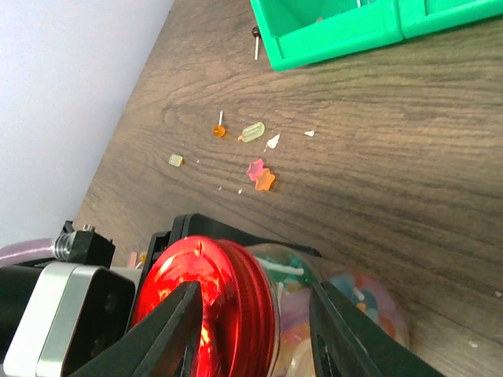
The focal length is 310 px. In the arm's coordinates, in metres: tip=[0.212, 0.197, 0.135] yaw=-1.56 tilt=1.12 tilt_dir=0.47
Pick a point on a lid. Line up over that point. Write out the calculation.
Lid: pixel (236, 345)
Going straight down, the gripper lands at: (255, 299)
Error right in the picture ~ -0.002 m
Error up in the picture ~ -0.013 m
Picture right, in the arm's axes = (cos(yaw), sin(yaw)) = (cos(-1.56), sin(-1.56)) = (0.011, -1.000)
Picture up, in the arm's axes = (-sin(yaw), cos(yaw)) = (1.000, 0.011)
Move = error right * picture right + error up * picture up = -0.002 * (0.011, -1.000) + (-0.013) * (1.000, 0.011) = (-0.013, 0.002) m
New position = tip + move = (0.212, 0.197) + (-0.013, 0.002) = (0.199, 0.199) m
Distance to move = sqrt((-0.013)**2 + 0.002**2) = 0.013 m
Already lined up (within 0.02 m)? 0.013 < 0.02, so yes
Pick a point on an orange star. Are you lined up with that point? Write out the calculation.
Orange star: pixel (266, 178)
Going straight down, the gripper lands at: (255, 299)
Error right in the picture ~ -0.090 m, after correcting for the viewing angle (in raw pixels, the point is right of the landing spot)
Error up in the picture ~ 0.129 m
Picture right, in the arm's axes = (cos(yaw), sin(yaw)) = (cos(-1.56), sin(-1.56)) = (0.011, -1.000)
Picture up, in the arm's axes = (-sin(yaw), cos(yaw)) = (1.000, 0.011)
Move = error right * picture right + error up * picture up = -0.090 * (0.011, -1.000) + 0.129 * (1.000, 0.011) = (0.128, 0.091) m
New position = tip + move = (0.212, 0.197) + (0.128, 0.091) = (0.340, 0.288) m
Distance to move = sqrt(0.128**2 + 0.091**2) = 0.157 m
Lined up (within 0.02 m)? 0.157 >= 0.02, so no
